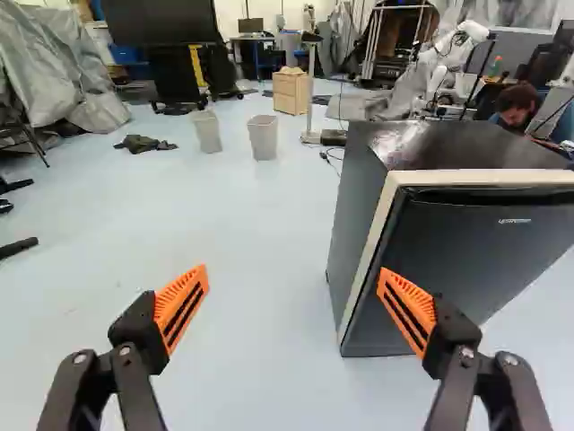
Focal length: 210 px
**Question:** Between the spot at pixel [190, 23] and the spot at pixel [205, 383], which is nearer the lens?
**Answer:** The spot at pixel [205, 383]

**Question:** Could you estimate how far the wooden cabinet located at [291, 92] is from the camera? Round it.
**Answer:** 11 ft

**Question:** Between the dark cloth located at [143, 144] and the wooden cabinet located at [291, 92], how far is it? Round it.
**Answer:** 7 ft

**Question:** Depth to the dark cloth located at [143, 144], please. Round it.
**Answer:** 8 ft

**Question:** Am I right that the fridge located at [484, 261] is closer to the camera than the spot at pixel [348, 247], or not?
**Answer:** Yes

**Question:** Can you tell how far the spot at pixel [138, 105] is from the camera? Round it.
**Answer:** 13 ft

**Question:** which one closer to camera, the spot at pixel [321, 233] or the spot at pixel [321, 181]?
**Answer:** The spot at pixel [321, 233]

